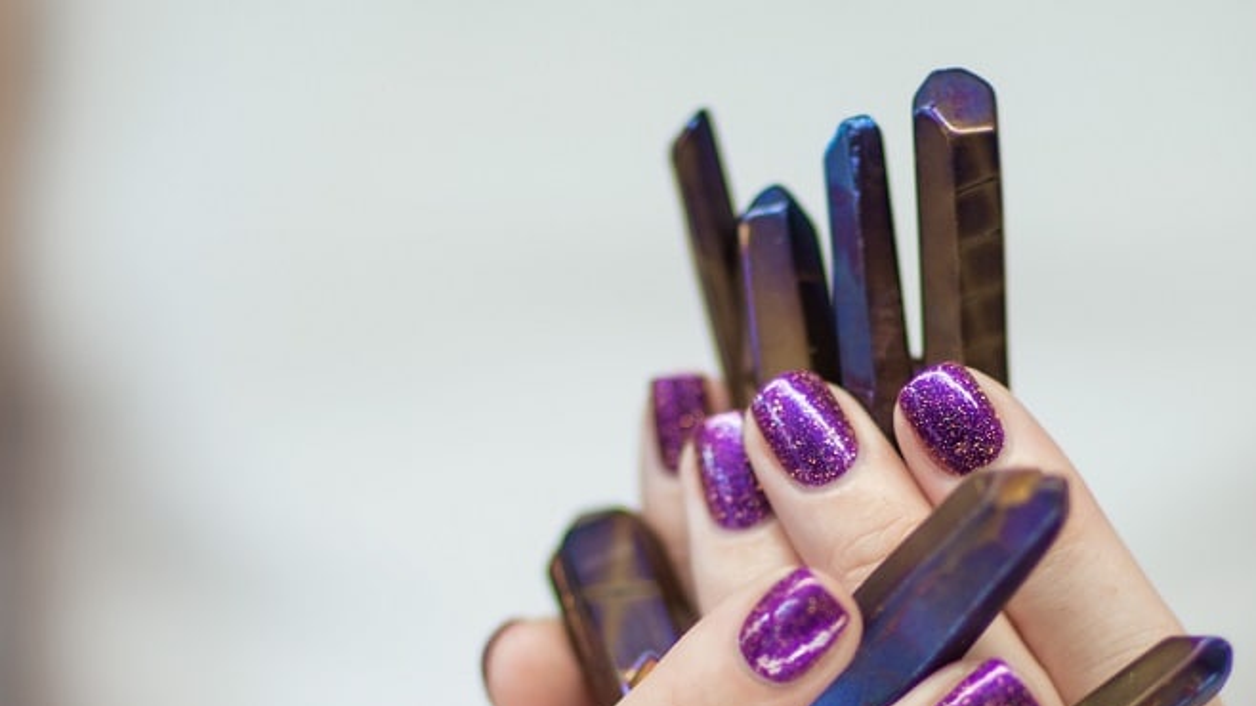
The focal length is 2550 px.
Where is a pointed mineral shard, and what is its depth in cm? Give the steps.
Location: (959, 222)
Opposite edges: (951, 69), (974, 367)
Span in pixels = sqrt((974 - 951)**2 + (367 - 69)**2) = 299 px
True span ~ 6.0 cm
Depth = focal length * true span / span in pixels = 2550 * 6.0 / 299 = 51.2 cm
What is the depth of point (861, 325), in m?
0.534
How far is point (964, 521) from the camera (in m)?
0.464
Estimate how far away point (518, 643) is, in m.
0.572
